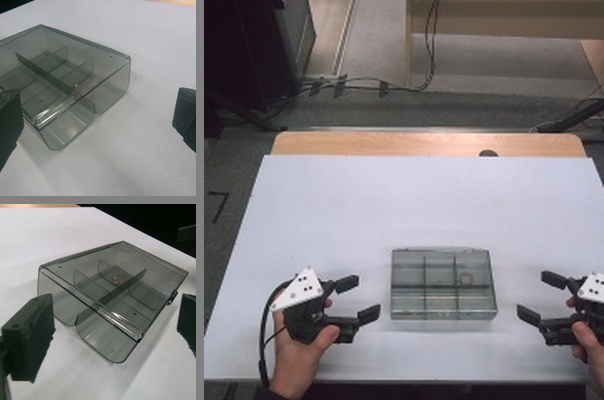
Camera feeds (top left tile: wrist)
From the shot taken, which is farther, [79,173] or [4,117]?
[79,173]

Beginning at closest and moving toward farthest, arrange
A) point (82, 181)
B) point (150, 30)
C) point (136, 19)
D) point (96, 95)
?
point (82, 181) → point (96, 95) → point (150, 30) → point (136, 19)

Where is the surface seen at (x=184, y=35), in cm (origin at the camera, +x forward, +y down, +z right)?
(30.4, -10.4, 14.2)

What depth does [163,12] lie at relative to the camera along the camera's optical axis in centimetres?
37.6

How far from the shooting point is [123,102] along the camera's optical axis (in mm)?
212

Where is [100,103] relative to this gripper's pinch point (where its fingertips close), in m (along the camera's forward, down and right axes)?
(0.076, -0.003, 0.002)

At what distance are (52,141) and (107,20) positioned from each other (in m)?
0.310

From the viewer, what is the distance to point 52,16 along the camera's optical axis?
433 mm

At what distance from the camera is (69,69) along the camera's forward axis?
0.268m

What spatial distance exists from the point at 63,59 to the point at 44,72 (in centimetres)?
7.0

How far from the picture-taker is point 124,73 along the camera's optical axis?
196mm

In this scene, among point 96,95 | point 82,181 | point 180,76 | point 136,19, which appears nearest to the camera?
point 82,181

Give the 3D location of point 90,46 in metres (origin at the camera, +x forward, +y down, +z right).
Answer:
(0.229, -0.066, -0.010)

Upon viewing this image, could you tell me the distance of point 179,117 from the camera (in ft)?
0.308

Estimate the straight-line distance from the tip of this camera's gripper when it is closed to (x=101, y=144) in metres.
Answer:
0.073

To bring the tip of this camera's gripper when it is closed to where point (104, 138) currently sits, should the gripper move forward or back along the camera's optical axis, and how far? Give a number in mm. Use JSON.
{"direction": "forward", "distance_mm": 67}

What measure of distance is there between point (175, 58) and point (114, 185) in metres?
0.198

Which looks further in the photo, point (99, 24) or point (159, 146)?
point (99, 24)

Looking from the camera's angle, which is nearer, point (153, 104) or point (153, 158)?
point (153, 158)

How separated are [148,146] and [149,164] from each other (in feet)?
0.057

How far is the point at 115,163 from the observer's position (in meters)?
0.161

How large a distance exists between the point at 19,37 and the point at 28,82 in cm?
7.5

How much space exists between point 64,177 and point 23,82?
0.512 ft

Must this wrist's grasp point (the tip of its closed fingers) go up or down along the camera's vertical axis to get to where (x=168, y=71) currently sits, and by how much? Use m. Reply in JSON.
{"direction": "up", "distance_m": 0.044}

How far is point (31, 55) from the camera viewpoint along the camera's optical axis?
11.63 inches

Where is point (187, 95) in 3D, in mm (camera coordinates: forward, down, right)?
(89, -1, 43)

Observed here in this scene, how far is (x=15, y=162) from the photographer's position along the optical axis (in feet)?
0.557
